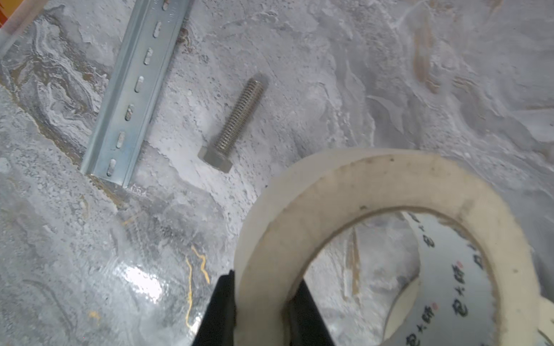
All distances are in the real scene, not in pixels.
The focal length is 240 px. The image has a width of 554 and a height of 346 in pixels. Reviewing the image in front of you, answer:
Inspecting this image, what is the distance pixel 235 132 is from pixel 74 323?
0.17m

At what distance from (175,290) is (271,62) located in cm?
17.3

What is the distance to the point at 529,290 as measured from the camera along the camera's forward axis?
9.7 centimetres

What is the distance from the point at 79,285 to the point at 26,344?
5.4cm

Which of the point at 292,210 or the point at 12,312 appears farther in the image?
the point at 12,312

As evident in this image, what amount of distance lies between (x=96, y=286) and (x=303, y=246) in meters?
0.18

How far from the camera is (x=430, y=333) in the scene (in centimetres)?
11.9

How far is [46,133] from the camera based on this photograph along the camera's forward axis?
0.16 m

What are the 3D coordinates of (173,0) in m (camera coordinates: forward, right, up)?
(0.163, -0.075, 0.118)

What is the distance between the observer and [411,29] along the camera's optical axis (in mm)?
184

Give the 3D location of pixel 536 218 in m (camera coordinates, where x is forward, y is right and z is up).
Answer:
(0.202, 0.200, -0.032)

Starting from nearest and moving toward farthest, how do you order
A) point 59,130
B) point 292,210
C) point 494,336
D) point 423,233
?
point 292,210 < point 494,336 < point 423,233 < point 59,130

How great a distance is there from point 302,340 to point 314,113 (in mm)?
142

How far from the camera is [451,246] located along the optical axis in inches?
4.19

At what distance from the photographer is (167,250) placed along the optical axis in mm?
177

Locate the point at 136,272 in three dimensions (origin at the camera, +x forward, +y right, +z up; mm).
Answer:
(175, -103, -68)

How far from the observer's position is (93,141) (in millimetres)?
165

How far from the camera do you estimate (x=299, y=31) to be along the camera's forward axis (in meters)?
0.17

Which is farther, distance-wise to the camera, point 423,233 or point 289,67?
point 289,67

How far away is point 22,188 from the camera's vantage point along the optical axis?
164 mm

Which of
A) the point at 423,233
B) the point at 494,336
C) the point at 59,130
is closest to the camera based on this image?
the point at 494,336

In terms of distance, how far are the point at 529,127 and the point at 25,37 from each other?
38.5 cm
